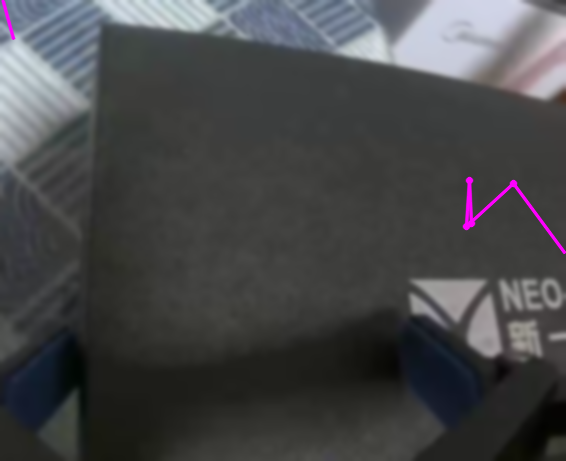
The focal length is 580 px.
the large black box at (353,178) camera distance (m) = 0.17
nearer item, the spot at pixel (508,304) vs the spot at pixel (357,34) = spot at pixel (508,304)
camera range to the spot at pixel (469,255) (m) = 0.18
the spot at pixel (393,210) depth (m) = 0.17
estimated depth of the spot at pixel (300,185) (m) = 0.16
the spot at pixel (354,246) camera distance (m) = 0.16
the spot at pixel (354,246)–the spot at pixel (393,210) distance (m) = 0.02
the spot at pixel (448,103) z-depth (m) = 0.20
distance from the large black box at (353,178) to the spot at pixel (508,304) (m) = 0.07
